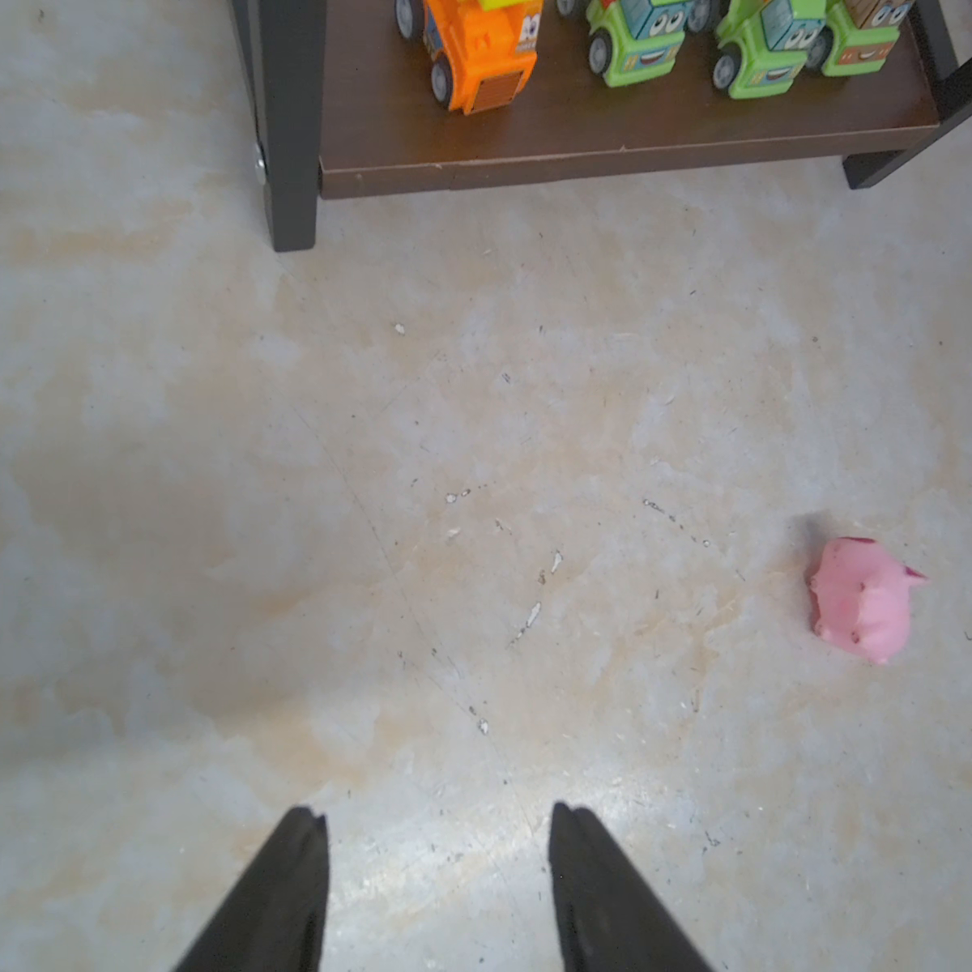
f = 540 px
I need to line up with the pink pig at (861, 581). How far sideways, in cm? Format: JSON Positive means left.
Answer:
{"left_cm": -17}
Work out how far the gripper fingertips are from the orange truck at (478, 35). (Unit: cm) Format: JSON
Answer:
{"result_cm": 19}
